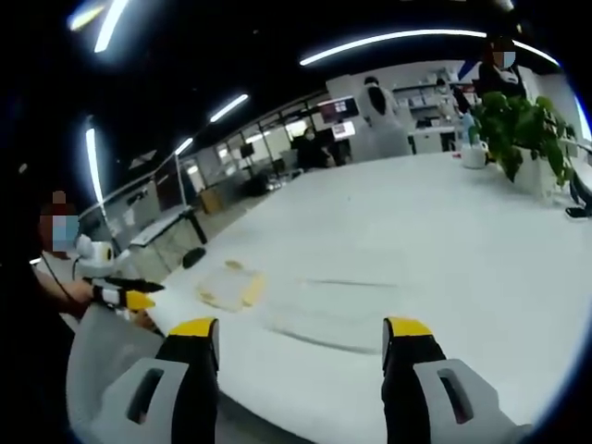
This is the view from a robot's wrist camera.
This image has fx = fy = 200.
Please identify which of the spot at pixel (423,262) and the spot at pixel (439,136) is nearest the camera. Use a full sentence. Of the two, the spot at pixel (423,262) and the spot at pixel (439,136), the one nearest the camera is the spot at pixel (423,262).
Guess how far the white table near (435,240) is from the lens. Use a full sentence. From the viewpoint of this photo, the white table near (435,240) is 0.30 m away.
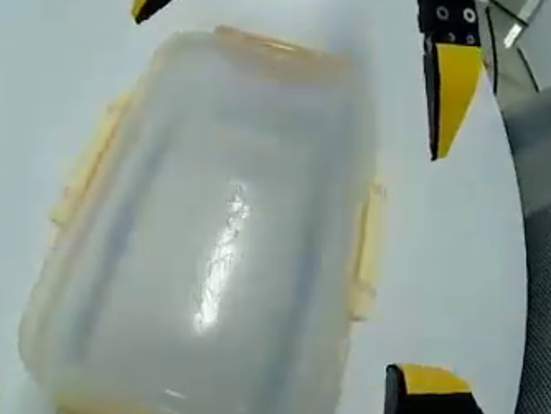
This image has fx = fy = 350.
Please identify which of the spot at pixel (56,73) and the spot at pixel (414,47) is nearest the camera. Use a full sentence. Of the two, the spot at pixel (56,73) and the spot at pixel (414,47), the one nearest the camera is the spot at pixel (56,73).
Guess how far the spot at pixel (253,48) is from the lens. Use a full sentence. From the viewpoint of this photo, the spot at pixel (253,48) is 0.26 m away.
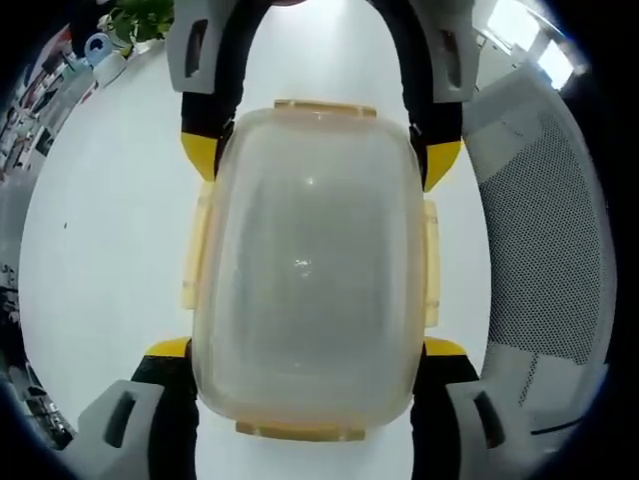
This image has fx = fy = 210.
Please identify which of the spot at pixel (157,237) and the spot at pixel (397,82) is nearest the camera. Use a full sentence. Of the two, the spot at pixel (157,237) and the spot at pixel (397,82), the one nearest the camera is the spot at pixel (157,237).
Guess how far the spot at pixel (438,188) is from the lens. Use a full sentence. From the viewpoint of this photo, the spot at pixel (438,188) is 0.18 m away.
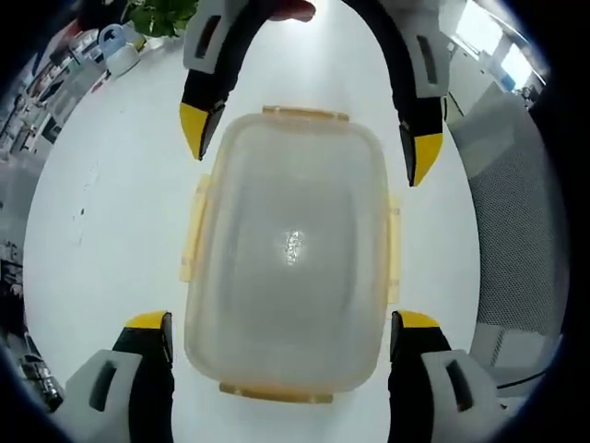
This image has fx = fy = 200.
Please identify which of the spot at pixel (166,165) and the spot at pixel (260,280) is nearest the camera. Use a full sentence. Of the two, the spot at pixel (166,165) and the spot at pixel (260,280), the one nearest the camera is the spot at pixel (260,280).
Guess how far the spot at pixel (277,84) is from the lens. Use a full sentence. From the viewpoint of this photo, the spot at pixel (277,84) is 0.23 m away.
